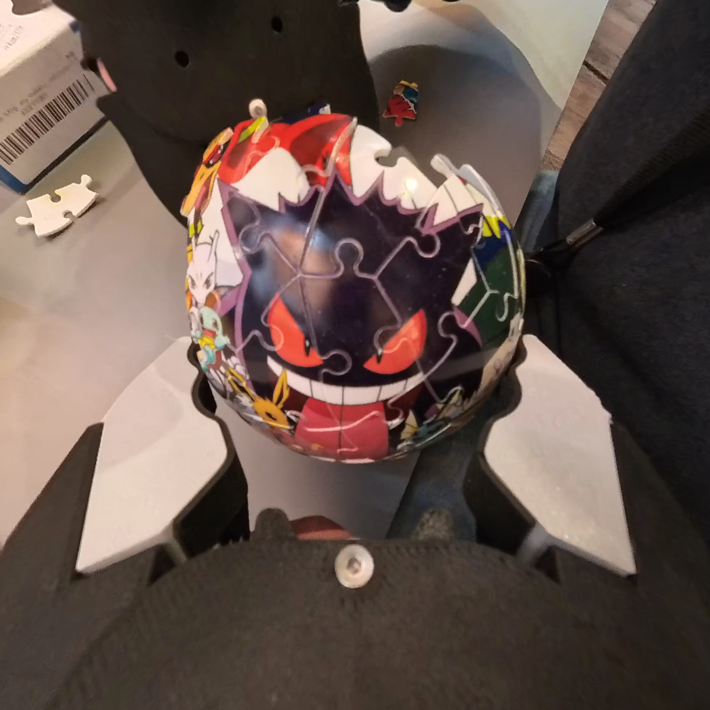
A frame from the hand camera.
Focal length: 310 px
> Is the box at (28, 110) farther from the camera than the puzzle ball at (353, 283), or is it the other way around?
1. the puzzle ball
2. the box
2
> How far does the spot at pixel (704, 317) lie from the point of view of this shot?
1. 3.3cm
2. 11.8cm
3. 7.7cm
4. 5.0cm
2
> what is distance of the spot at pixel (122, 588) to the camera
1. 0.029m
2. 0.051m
2
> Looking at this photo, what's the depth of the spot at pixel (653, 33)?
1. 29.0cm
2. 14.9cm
2
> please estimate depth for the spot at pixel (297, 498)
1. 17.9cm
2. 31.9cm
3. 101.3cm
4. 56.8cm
1
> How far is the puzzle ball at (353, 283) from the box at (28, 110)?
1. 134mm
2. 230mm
2
